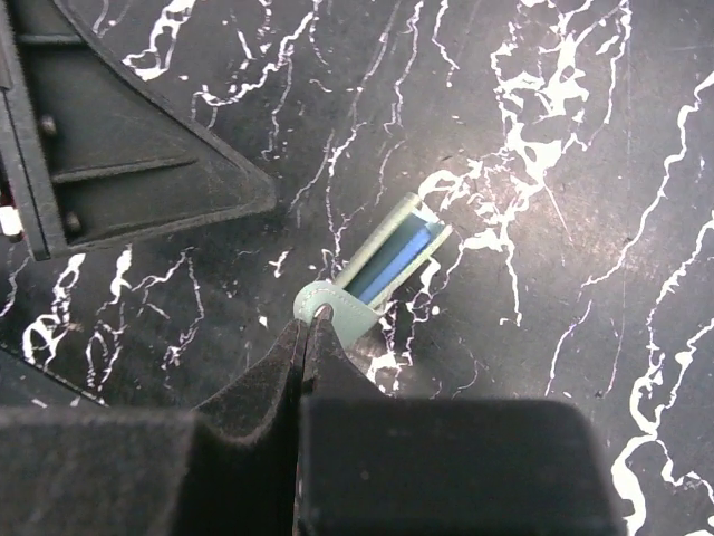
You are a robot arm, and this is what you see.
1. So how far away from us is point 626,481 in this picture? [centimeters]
25.2 cm or so.
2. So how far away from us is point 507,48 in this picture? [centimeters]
25.4 cm or so.
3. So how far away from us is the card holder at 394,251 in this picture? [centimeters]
19.5 cm or so.
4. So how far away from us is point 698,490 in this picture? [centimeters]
24.7 cm or so.
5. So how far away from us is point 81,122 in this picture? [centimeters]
14.9 cm or so.
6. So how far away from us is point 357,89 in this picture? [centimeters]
26.7 cm or so.
